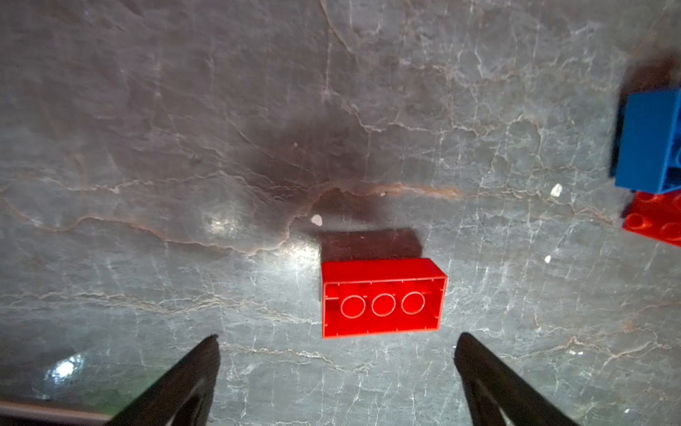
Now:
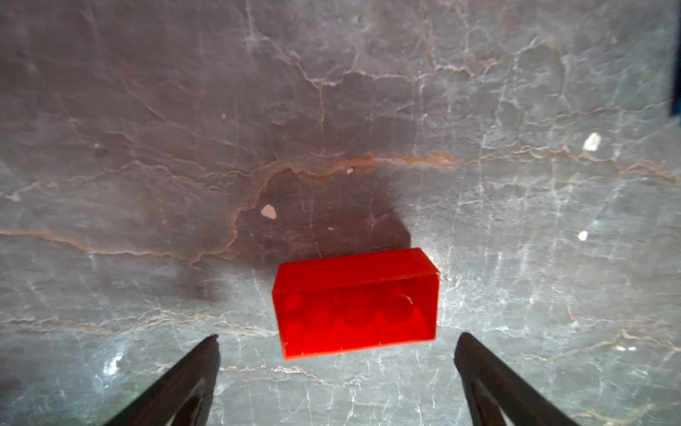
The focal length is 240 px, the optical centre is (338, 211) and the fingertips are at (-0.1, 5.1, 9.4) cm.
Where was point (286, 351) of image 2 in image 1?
[324, 331]
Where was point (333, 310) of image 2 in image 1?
[364, 301]
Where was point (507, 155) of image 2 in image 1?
[497, 194]
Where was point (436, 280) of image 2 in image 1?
[444, 284]
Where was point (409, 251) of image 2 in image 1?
[424, 260]
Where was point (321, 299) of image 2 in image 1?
[355, 291]
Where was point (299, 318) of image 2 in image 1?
[337, 305]
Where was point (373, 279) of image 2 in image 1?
[399, 279]
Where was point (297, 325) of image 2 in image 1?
[335, 311]
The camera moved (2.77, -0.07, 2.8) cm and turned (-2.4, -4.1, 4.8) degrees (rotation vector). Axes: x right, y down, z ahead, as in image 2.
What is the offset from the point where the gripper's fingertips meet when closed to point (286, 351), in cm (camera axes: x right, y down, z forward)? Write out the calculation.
In image 1: (324, 331)
Lens distortion: small
Without the rotation = (324, 331) rotated by (2.4, 4.1, -4.8) degrees = (351, 319)
Parallax in x = 351 - 286 = 65 px
Pixels from centre = 351 - 338 = 13 px
Depth = (focal length · move right - pixels from centre · move ahead) / parallax = (240 · 2.77 - 13 · 2.8) / 65 = (664.8 - 36.4) / 65 = 628.4 / 65 = 9.7 cm
Right of the camera ≈ -2.1 cm
Down from the camera ≈ 5.3 cm
Offset = (right, down, depth) - fingertips = (-2.1, 5.3, 9.7) - (-0.1, 5.1, 9.4) = (-2.0, 0.2, 0.3) cm
If I closed now, would that point be between the fingertips? maybe
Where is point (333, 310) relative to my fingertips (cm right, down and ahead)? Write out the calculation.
In image 1: (364, 301)
Lens distortion: small
Without the rotation = (364, 301) rotated by (2.4, 4.1, -4.8) degrees = (388, 287)
Parallax in x = 388 - 333 = 55 px
Pixels from centre = 388 - 338 = 50 px
Depth = (focal length · move right - pixels from centre · move ahead) / parallax = (240 · 2.77 - 50 · 2.8) / 55 = (664.8 - 140) / 55 = 524.8 / 55 = 9.5 cm
Right of the camera ≈ -0.2 cm
Down from the camera ≈ 3.7 cm
Offset = (right, down, depth) - fingertips = (-0.2, 3.7, 9.5) - (-0.1, 5.1, 9.4) = (-0.1, -1.4, 0.1) cm
If I closed now, would that point be between the fingertips? maybe
